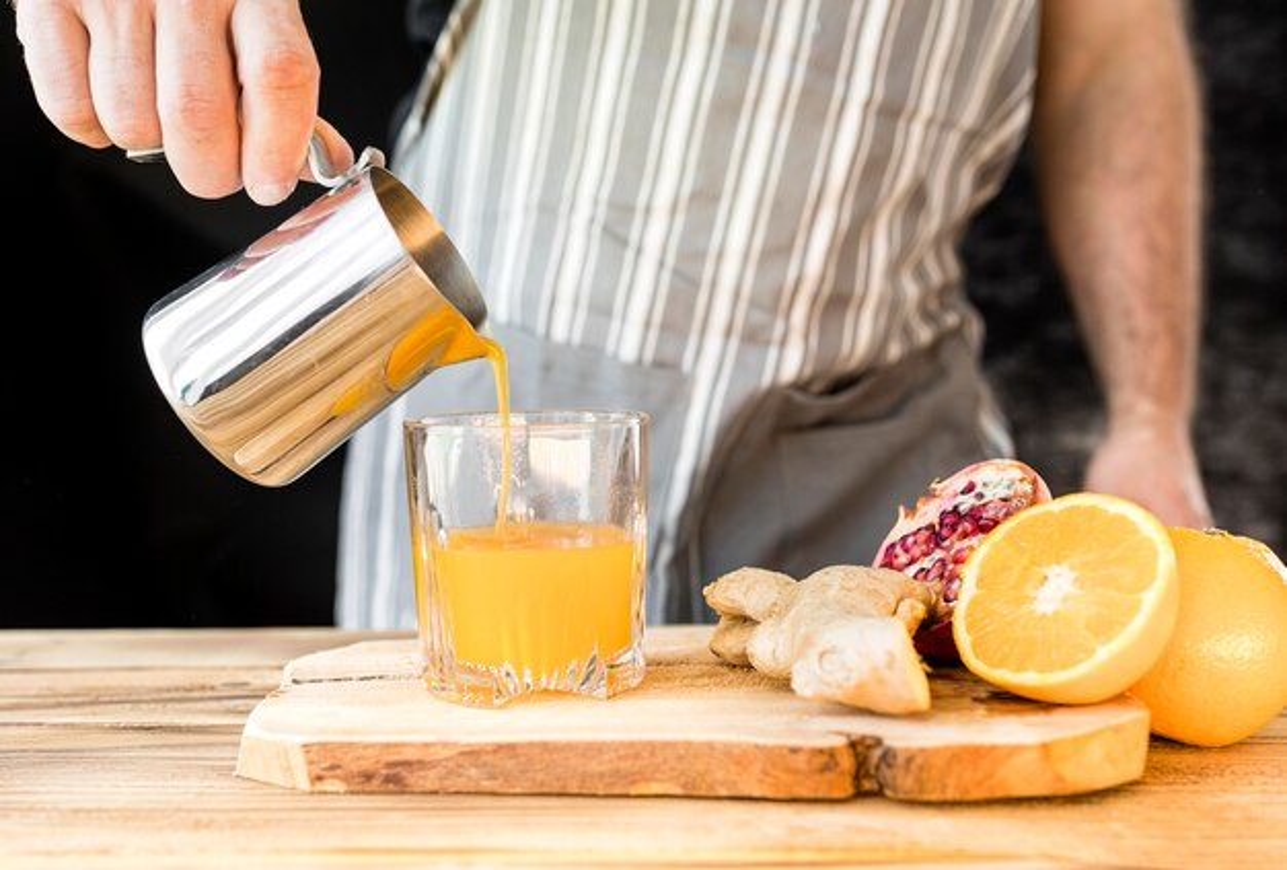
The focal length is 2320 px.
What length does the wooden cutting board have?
about 0.281 m

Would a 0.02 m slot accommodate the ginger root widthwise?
no

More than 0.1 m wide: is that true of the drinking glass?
no

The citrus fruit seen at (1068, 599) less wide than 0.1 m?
yes

